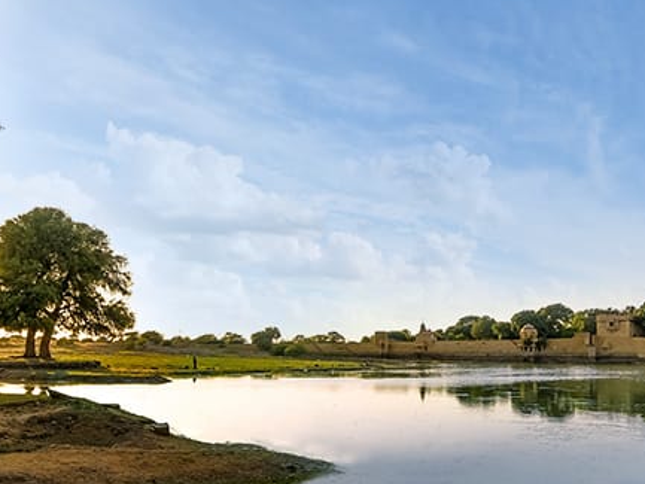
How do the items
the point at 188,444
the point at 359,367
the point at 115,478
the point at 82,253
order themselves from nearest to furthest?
1. the point at 115,478
2. the point at 188,444
3. the point at 82,253
4. the point at 359,367

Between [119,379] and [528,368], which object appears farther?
[528,368]

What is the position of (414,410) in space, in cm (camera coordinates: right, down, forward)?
(335, 612, 2473)

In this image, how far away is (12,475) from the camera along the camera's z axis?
987 centimetres

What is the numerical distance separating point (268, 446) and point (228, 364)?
129 feet

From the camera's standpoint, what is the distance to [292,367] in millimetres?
55430

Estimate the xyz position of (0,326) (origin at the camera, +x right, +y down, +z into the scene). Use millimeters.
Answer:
(-20284, 5454, 43997)

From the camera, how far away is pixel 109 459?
11.8 m

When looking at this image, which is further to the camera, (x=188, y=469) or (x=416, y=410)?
(x=416, y=410)

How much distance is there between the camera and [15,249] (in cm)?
4700

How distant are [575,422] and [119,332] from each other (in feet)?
121

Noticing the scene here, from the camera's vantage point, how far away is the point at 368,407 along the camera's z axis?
83.7ft

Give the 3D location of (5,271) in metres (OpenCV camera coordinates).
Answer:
(-20.57, 2.04, 45.47)

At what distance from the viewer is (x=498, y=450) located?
1557cm

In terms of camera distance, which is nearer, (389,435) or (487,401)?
(389,435)

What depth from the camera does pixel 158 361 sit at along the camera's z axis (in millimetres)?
55204

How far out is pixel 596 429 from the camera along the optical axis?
19.6 metres

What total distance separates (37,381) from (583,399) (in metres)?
24.7

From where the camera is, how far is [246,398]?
27.8 m

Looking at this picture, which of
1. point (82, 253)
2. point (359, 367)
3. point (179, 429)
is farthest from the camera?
point (359, 367)

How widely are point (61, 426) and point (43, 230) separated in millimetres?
36252

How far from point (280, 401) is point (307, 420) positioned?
6.35 metres

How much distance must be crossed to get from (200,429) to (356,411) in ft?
24.2
